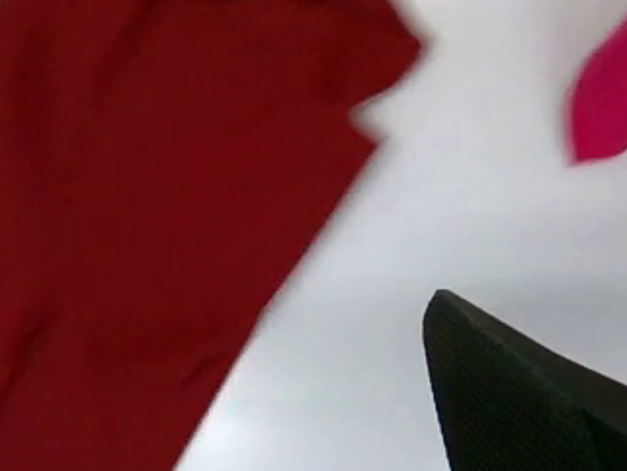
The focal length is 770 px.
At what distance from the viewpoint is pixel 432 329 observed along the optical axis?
15.1 cm

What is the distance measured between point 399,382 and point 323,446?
0.056 meters

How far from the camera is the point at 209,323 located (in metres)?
0.433

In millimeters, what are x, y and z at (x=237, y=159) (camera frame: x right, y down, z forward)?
(-45, -44, 443)

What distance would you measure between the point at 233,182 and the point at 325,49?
0.095 m

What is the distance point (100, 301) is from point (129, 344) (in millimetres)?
30

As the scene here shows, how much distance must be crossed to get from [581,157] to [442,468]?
0.191m

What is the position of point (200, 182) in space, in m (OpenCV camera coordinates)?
(-0.066, -0.031, 0.441)

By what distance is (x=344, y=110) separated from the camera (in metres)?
0.447

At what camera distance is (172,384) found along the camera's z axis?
16.93 inches

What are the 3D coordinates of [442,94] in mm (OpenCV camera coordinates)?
(74, -83, 458)

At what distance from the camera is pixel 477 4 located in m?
0.464

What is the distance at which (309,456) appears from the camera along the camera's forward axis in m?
0.434

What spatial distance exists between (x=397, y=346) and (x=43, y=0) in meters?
0.291

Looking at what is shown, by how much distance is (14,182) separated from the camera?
1.420 ft

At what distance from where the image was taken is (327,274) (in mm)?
445

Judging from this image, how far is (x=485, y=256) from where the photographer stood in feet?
1.471

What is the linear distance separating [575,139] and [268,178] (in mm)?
174
